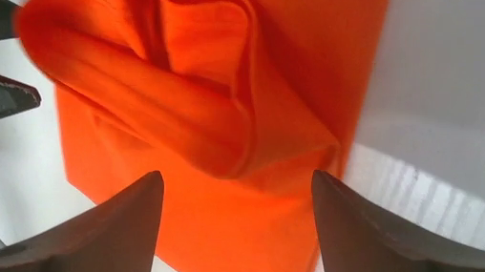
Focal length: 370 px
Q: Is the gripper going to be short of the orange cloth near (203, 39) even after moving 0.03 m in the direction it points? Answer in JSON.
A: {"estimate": true}
